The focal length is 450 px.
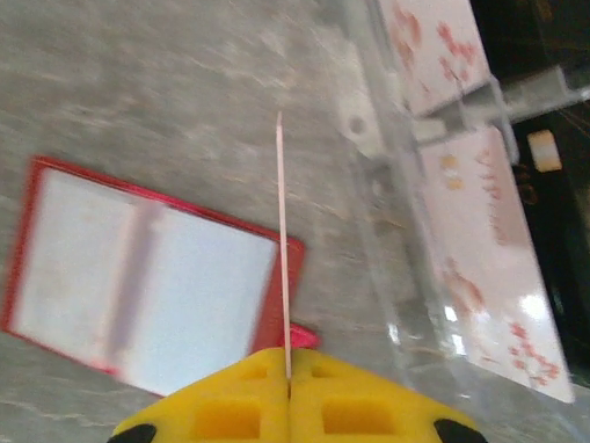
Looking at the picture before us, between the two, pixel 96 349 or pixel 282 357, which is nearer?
pixel 282 357

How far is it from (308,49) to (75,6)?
13.1cm

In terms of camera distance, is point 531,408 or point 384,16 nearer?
point 384,16

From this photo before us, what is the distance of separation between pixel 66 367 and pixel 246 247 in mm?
132

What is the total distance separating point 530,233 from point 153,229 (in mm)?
174

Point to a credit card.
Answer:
(282, 226)

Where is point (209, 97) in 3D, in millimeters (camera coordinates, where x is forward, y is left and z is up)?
(224, 43, 62)

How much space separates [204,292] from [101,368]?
0.256ft

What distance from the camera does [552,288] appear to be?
144 mm

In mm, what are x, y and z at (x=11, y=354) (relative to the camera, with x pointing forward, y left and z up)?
(268, 168, -79)

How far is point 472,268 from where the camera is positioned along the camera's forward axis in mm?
161

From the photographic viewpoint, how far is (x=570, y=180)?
0.414 feet

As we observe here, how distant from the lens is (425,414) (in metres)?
0.07

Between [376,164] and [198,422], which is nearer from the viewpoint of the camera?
[198,422]

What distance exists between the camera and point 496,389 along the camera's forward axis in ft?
0.69

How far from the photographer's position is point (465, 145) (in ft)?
0.48

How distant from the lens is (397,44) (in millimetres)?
174

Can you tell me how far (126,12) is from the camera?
0.23 metres
